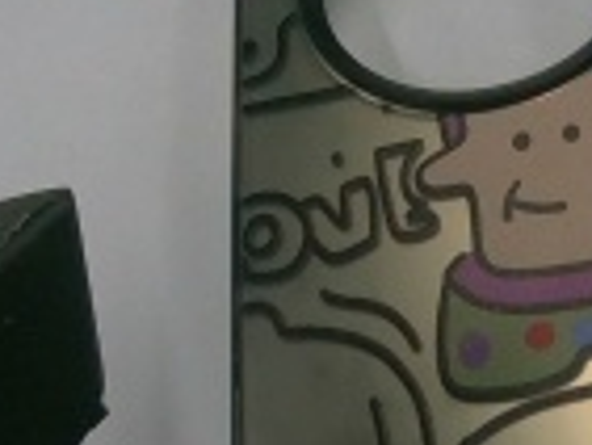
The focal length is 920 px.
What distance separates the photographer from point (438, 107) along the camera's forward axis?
131 millimetres

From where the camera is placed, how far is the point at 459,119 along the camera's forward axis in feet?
0.42

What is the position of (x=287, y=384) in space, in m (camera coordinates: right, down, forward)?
(-0.001, 0.021, 0.118)

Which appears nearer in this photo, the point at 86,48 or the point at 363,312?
the point at 363,312

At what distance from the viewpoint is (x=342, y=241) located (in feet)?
0.41

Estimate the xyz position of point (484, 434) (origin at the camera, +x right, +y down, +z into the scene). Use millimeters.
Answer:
(23, 25, 107)

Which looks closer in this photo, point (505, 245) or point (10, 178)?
point (505, 245)

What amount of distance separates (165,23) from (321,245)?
6.6 cm

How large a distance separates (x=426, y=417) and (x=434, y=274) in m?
0.02

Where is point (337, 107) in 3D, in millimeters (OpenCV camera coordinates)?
(7, -17, 136)

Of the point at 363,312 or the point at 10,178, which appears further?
the point at 10,178

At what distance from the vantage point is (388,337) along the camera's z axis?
0.384ft

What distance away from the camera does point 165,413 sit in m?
0.14

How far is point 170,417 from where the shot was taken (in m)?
0.13

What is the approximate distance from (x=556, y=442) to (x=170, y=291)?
65mm

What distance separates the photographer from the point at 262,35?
0.15 metres

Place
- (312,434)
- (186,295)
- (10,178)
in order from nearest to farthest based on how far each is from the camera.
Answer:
(312,434), (186,295), (10,178)

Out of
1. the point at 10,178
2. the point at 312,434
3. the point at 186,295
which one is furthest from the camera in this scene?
the point at 10,178

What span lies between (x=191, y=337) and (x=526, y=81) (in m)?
0.06

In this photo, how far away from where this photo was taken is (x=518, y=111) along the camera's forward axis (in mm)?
126

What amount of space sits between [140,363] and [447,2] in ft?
0.25

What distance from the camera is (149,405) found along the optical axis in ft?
0.45

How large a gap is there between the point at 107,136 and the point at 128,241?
0.072 ft
